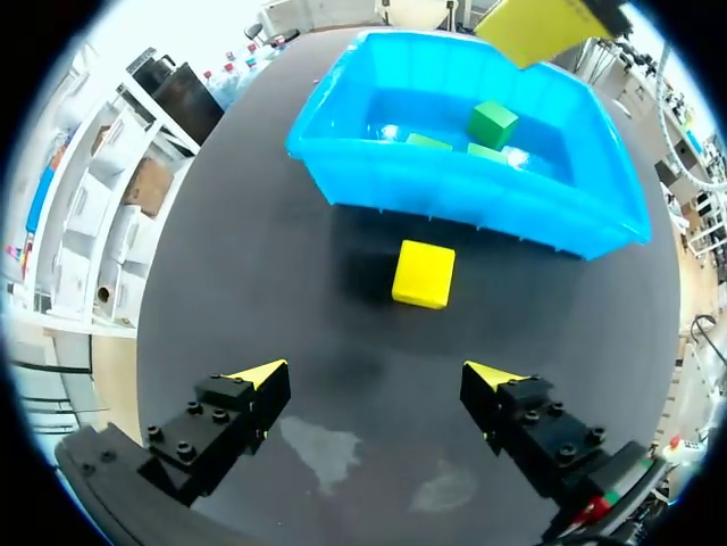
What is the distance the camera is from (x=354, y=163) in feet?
0.365

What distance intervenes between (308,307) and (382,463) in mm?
124

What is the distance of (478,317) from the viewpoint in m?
0.146

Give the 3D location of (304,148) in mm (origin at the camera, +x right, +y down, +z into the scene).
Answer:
(-34, -64, 102)

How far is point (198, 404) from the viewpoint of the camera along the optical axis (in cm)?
5.7

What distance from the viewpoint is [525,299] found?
0.144 m

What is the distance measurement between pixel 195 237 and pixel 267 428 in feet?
0.651

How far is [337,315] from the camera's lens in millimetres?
156

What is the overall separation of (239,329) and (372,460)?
0.139m

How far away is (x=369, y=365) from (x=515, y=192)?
0.132 metres

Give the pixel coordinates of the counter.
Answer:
(284,296)

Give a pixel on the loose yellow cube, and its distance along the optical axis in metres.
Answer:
(424, 274), 0.126 metres

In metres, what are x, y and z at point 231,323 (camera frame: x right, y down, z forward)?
(-0.114, 0.036, 0.163)

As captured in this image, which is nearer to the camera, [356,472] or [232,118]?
[356,472]

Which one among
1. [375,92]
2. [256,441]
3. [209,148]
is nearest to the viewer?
[256,441]

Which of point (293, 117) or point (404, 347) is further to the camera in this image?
point (293, 117)

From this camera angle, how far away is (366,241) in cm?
16.5

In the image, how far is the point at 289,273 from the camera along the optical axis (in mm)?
166

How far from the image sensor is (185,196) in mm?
201
